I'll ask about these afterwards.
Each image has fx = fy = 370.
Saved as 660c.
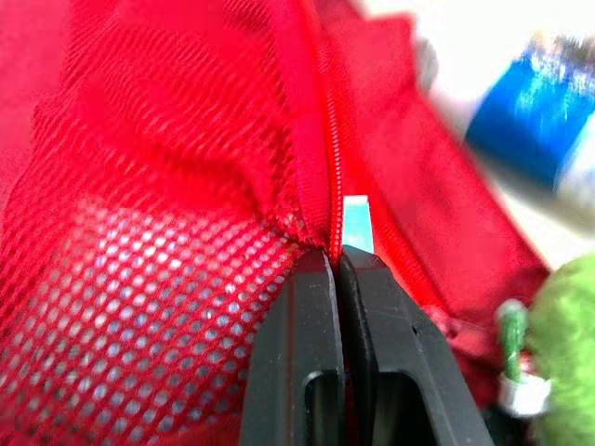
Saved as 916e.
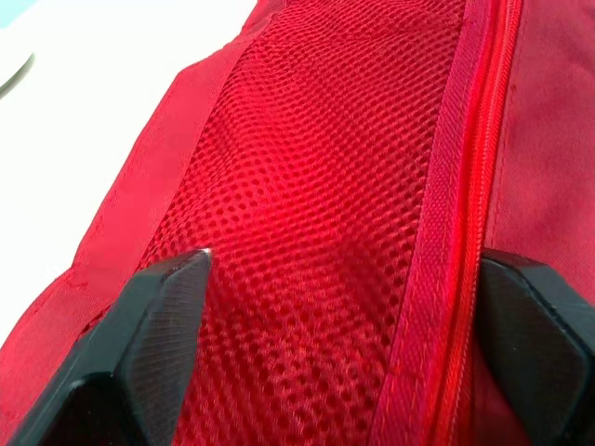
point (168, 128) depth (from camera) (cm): 16
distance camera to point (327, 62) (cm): 15
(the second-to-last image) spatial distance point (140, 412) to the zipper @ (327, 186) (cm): 7
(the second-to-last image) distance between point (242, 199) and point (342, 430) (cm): 6
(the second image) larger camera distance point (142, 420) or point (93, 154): point (93, 154)
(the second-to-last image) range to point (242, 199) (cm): 10
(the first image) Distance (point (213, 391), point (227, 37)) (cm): 11
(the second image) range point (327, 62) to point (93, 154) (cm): 13
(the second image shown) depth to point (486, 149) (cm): 10
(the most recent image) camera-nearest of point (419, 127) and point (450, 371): point (450, 371)
